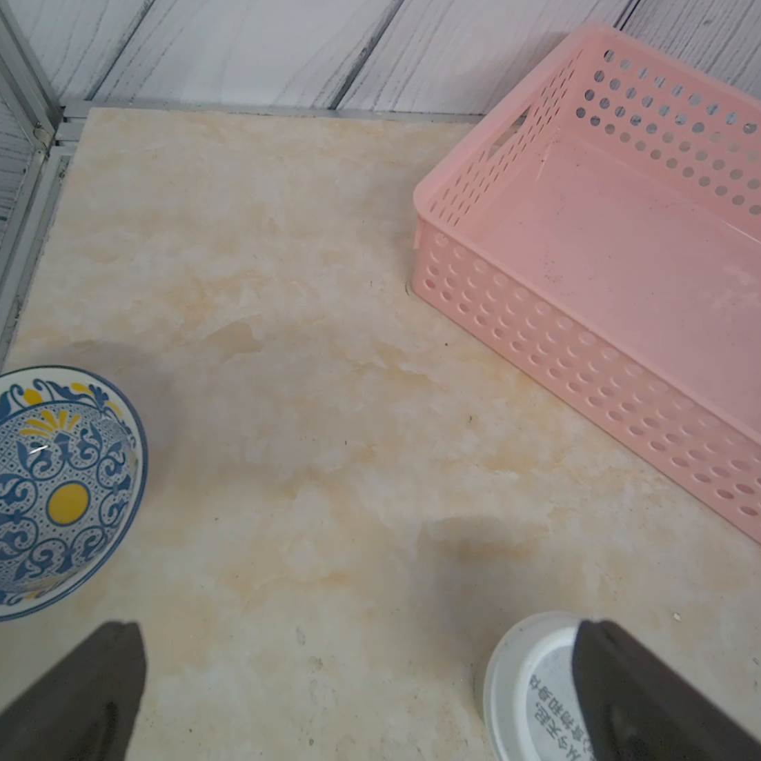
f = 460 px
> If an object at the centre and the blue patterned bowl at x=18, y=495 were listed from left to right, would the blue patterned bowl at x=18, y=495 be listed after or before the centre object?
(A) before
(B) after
(A) before
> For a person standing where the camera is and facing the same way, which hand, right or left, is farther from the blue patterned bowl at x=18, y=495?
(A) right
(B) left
(A) right
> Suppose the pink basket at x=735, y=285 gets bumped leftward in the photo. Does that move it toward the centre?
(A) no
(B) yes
(B) yes
